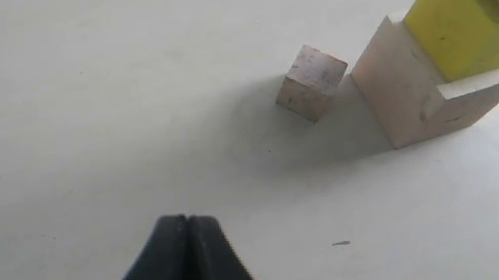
Suppose the smallest tan cube at 313,79 slid a tiny bit left within the picture. Would its on-screen distance from the bright yellow cube at 463,28 grow?
Options: no | yes
-> yes
Of two statements, 'the bright yellow cube at 463,28 is left of the centre' and 'the bright yellow cube at 463,28 is right of the centre', which is true, the first or the second?
Options: the first | the second
-> the second
To guide a person at the camera from the smallest tan cube at 313,79 to the large pale wooden cube at 418,106, do I say go right or left?
Options: left | right
-> right
If the screen darkens row by row starting at the bottom, which of the bright yellow cube at 463,28 or the large pale wooden cube at 418,106 goes dark first?
Options: the bright yellow cube | the large pale wooden cube
-> the large pale wooden cube
